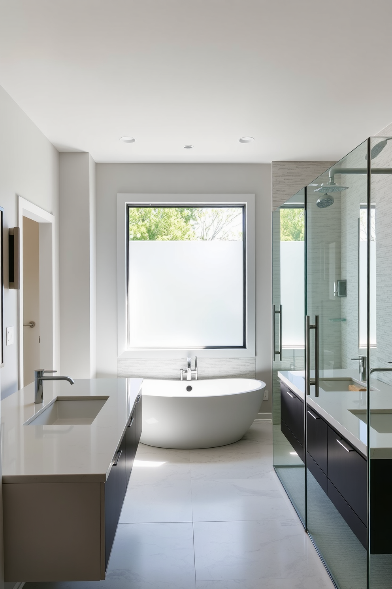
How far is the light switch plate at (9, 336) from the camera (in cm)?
279.1
